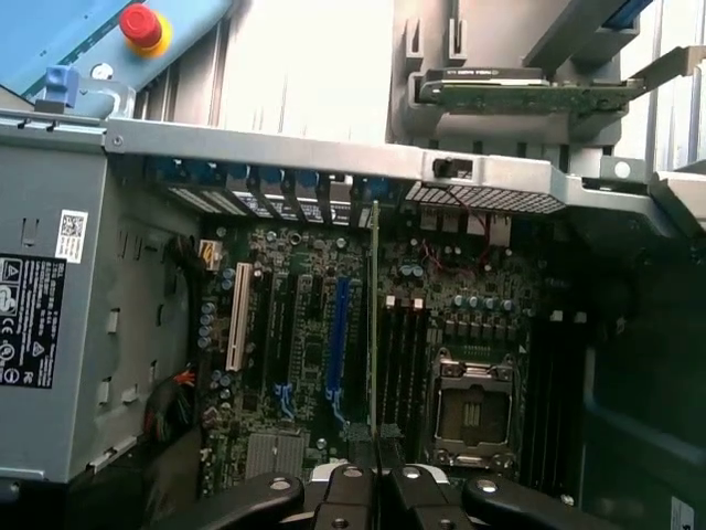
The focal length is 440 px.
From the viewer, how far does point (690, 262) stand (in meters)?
0.259

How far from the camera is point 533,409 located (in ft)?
1.174

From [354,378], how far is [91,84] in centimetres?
27.2

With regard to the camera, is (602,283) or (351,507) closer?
(351,507)

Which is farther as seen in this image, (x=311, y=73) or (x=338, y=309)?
(x=311, y=73)

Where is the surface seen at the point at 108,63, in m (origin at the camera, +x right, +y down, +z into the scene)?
(-0.198, -0.168, 0.349)

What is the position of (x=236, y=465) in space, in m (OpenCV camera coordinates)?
(-0.094, 0.159, 0.352)

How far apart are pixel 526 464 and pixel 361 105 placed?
338mm

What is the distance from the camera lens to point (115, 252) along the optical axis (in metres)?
0.234

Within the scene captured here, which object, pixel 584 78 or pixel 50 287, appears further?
pixel 584 78

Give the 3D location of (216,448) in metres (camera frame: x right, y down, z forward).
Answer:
(-0.110, 0.146, 0.352)

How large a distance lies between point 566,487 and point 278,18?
476mm

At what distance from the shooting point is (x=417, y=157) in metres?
0.216

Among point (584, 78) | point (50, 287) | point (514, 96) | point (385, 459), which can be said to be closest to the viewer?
point (385, 459)

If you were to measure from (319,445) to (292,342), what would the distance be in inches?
3.40

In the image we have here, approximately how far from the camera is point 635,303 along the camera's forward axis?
0.308 metres

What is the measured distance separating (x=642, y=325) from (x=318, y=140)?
0.256 m

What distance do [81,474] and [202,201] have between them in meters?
0.179

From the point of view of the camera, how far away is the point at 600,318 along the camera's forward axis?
0.346 m

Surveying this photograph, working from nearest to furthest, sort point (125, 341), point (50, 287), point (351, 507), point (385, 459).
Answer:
1. point (351, 507)
2. point (385, 459)
3. point (50, 287)
4. point (125, 341)

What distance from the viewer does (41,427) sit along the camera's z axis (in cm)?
21.0

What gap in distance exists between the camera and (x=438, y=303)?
0.363m

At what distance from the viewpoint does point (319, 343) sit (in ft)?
1.177
